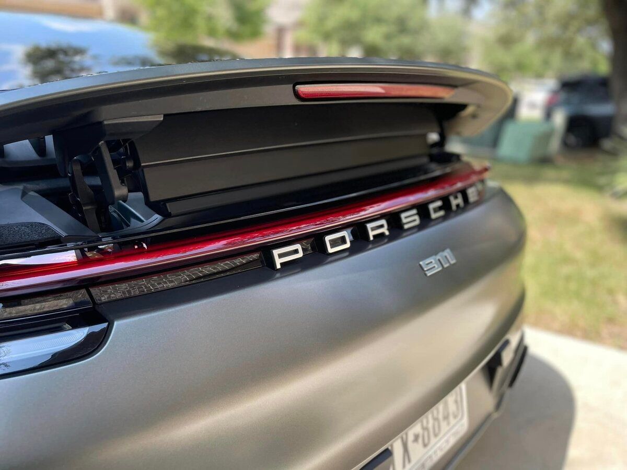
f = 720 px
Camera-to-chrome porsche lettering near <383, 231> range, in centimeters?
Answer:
146cm
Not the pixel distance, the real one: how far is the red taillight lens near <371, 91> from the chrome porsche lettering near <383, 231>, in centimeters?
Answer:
28cm
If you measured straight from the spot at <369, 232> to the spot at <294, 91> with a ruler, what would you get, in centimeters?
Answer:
32cm
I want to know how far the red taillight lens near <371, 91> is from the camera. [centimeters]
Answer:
141cm
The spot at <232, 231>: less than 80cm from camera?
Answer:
no
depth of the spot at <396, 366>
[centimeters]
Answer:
137cm
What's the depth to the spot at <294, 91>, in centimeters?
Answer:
131cm
